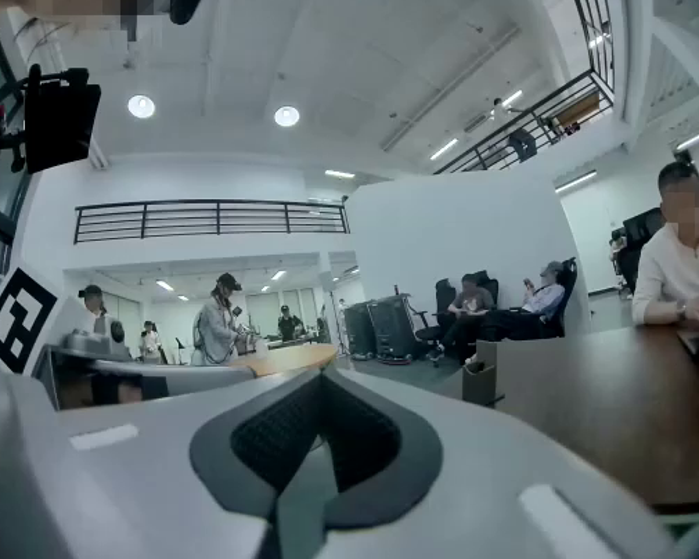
Q1. I want to know how far the spot at pixel (504,259) is from the camera.
1) 8 feet 2) 4 feet
A1. 1)

Q2. Which one is closer up, the spot at pixel (395,227) or the spot at pixel (338,141)?
1) the spot at pixel (338,141) 2) the spot at pixel (395,227)
A2. 2)

Q3. how about the spot at pixel (393,356), is it farther than 7 feet from the camera
1) No 2) Yes
A3. 2)

Q4. How long would a straight line from the spot at pixel (205,191) to the spot at pixel (395,227) be?
1) 14 feet 2) 9 feet 3) 22 feet
A4. 1)

